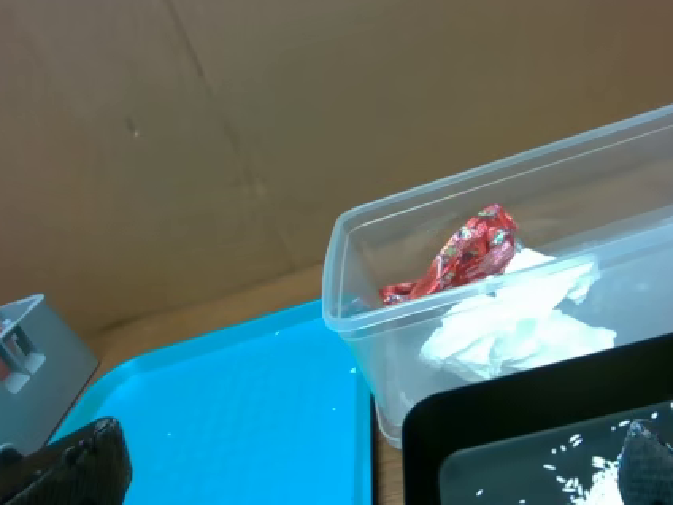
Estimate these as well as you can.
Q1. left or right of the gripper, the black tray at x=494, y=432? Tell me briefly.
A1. Looks like right.

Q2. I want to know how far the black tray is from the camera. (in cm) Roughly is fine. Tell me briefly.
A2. About 31cm.

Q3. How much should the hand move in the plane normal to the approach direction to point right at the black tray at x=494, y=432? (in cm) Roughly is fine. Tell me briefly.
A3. Move 7cm right and 15cm down.

